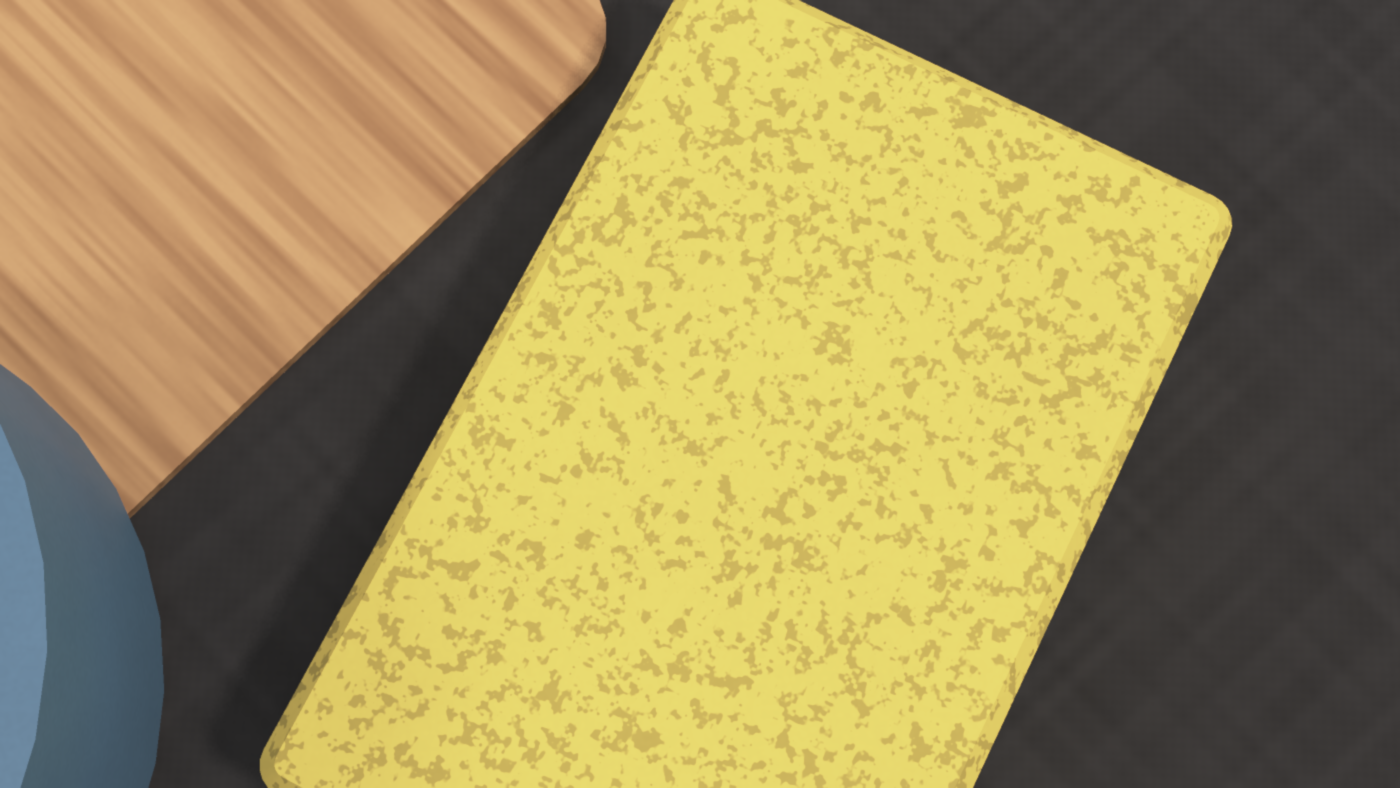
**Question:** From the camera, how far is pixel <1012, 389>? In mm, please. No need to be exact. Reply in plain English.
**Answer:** It's roughly 235 mm from the lens.

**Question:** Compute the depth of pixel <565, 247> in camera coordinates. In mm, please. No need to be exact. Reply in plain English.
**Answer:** It's about 238 mm away.

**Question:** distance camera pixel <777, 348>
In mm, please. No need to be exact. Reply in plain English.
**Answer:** Depth: 235 mm.

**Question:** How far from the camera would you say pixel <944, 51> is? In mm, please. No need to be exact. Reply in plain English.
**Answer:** Its depth is about 274 mm.

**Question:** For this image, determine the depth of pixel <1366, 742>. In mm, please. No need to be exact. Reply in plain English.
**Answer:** Maybe 253 mm.

